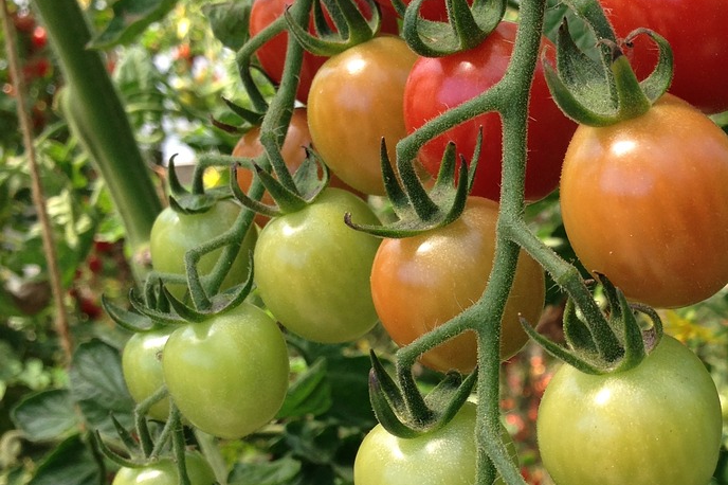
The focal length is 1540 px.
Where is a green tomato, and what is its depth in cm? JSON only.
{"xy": [633, 436], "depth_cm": 21.1}
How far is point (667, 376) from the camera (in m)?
0.21
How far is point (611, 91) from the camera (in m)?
0.21
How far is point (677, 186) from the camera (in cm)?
21.3
